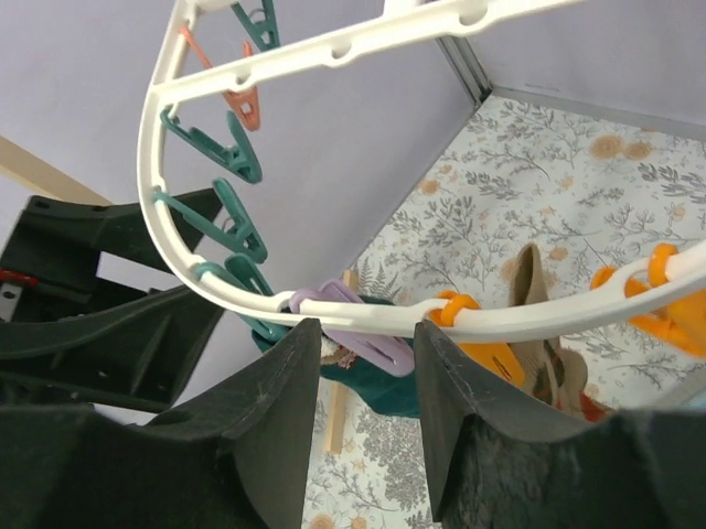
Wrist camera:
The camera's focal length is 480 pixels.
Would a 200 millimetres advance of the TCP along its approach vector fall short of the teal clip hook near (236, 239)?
nope
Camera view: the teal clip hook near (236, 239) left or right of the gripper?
left
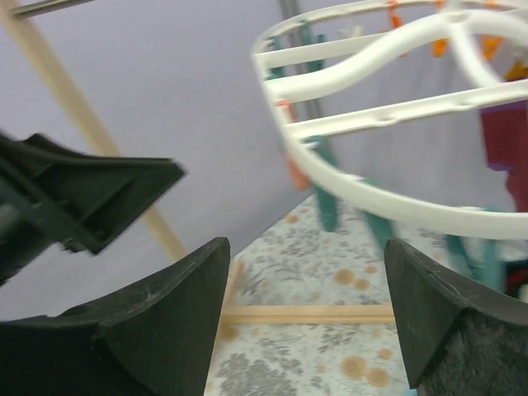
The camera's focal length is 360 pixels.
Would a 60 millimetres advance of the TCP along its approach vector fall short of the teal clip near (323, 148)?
yep
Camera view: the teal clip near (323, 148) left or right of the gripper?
right
